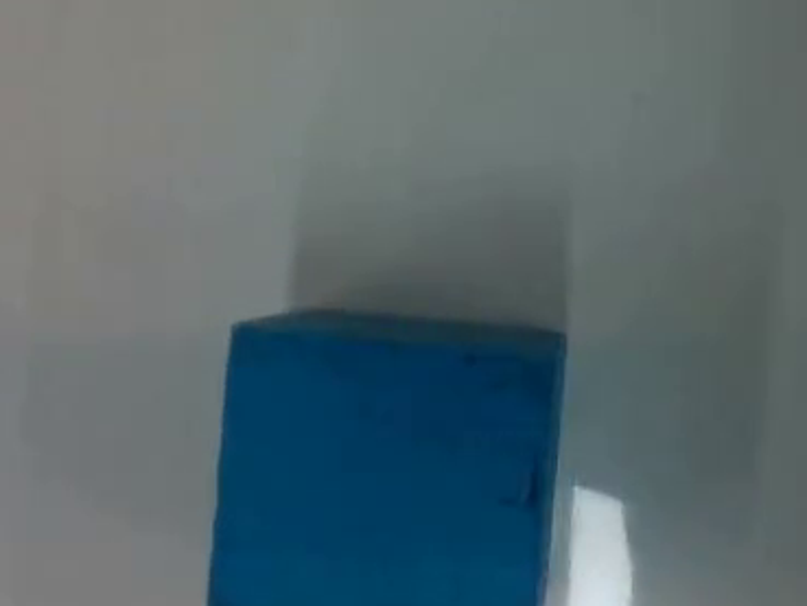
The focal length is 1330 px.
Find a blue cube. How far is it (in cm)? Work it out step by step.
Pixel: (386, 491)
Opposite edges: (217, 475), (552, 504)
Span in the image = sqrt((552 - 217)^2 + (504 - 475)^2) = 336 px
Real span ≈ 5.0 cm
Depth = focal length * real span / span in the image = 1330 * 5.0 / 336 = 19.8 cm
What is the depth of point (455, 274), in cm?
24.9
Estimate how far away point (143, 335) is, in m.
0.25
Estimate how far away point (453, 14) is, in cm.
24.7
